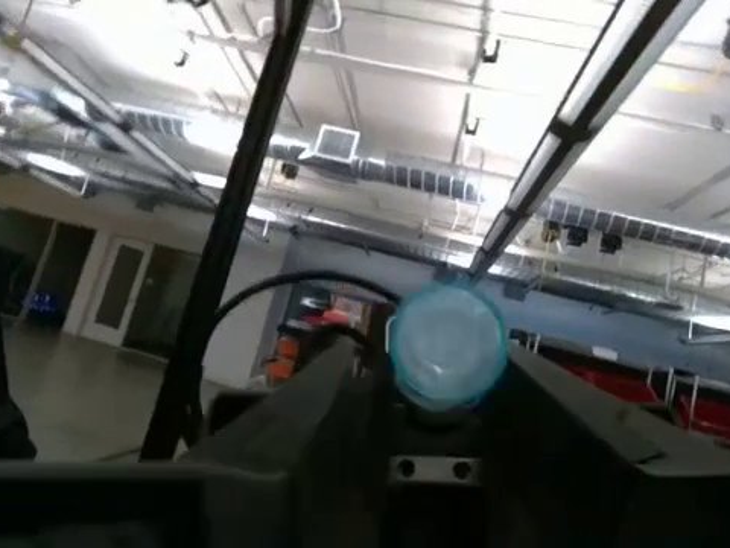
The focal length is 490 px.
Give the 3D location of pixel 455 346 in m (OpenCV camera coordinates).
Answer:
(0.018, 0.014, 0.096)

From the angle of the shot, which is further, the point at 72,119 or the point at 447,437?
the point at 72,119

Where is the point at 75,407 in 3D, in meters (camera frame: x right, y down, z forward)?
(-2.203, 1.014, 3.758)

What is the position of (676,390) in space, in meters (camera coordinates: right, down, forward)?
(2.503, 0.936, 3.874)

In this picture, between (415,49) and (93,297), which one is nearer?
(415,49)

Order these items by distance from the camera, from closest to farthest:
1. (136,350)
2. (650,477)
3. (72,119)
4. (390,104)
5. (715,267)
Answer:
(650,477) → (390,104) → (715,267) → (72,119) → (136,350)

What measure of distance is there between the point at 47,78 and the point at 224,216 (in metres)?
4.166

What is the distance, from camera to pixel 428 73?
2950mm

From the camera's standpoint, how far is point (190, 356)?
68.7cm

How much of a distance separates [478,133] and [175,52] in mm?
2117

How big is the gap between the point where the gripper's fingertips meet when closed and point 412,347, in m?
0.013

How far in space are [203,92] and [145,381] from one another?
2.723 meters

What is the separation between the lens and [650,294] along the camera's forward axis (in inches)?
166.30

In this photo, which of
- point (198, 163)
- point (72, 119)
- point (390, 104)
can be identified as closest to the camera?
point (390, 104)

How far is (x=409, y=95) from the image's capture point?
3.177 metres

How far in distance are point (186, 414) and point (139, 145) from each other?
4399mm

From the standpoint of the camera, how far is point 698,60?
231.6cm

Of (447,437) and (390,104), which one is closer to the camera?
(447,437)

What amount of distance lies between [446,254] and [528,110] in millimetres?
1892

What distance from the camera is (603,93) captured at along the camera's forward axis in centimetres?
168.3

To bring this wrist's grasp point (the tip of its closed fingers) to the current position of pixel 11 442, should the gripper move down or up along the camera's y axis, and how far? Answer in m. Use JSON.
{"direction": "down", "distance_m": 0.221}

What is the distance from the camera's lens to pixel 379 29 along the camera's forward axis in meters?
2.717

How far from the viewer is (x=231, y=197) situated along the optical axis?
707 mm

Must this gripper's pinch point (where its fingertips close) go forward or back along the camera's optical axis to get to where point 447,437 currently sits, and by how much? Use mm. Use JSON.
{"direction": "forward", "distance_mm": 85}

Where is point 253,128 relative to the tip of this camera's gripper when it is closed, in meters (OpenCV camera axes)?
(-0.175, -0.231, 0.612)

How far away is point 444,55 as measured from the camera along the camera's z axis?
2.767m

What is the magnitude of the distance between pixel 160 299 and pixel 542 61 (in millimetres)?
4199
